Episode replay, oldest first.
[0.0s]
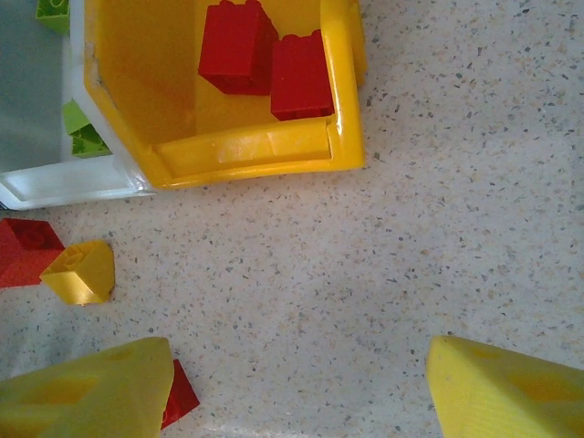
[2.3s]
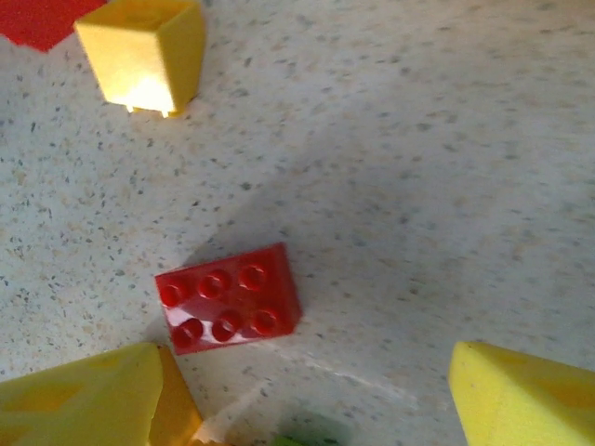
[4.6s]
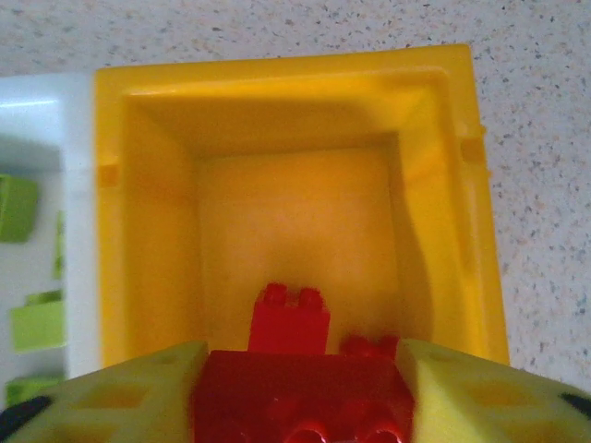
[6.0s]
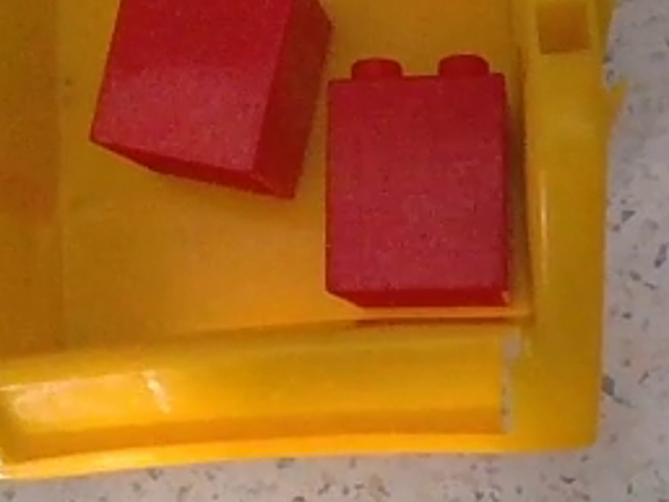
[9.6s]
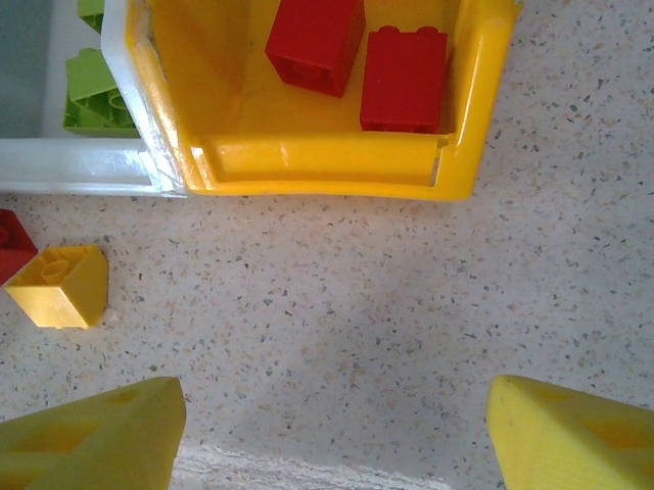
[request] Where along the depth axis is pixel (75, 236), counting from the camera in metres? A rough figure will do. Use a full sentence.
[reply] Pixel (75, 236) is at a depth of 0.22 meters.
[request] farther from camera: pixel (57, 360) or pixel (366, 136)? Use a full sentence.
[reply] Of the pair pixel (57, 360) and pixel (366, 136), the one farther out is pixel (57, 360).
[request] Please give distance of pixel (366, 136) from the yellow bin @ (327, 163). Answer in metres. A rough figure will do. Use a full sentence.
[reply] Between pixel (366, 136) and the yellow bin @ (327, 163), the distance is 0.02 meters.
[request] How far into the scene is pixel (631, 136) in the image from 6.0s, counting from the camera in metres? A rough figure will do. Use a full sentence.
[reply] Pixel (631, 136) in the image from 6.0s is at a depth of 0.21 meters.
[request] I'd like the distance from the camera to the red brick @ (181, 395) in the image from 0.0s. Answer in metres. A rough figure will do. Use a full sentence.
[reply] From where the picture was taken, the red brick @ (181, 395) in the image from 0.0s is about 0.21 meters away.
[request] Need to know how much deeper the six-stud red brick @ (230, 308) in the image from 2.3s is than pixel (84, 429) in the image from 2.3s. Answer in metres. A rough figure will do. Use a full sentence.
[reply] Along the optical axis, the six-stud red brick @ (230, 308) in the image from 2.3s is offset behind pixel (84, 429) in the image from 2.3s by 0.07 meters.
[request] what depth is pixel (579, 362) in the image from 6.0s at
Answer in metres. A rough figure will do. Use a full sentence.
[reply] Seen from the camera, pixel (579, 362) in the image from 6.0s lies at a depth of 0.16 meters.
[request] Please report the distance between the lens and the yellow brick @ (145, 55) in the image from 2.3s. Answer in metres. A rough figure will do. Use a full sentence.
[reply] From the look of it, the yellow brick @ (145, 55) in the image from 2.3s is 0.12 meters from the camera.
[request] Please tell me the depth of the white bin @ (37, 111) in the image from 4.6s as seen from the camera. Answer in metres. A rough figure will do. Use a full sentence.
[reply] The distance between the lens and the white bin @ (37, 111) in the image from 4.6s is 0.12 meters.
